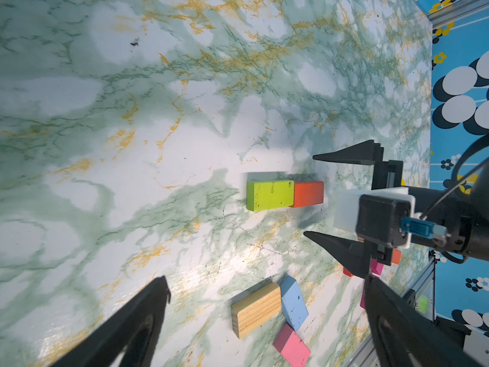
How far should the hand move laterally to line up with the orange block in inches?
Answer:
Something like 2.4 inches to the right.
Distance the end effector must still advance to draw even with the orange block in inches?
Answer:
Around 6.6 inches forward.
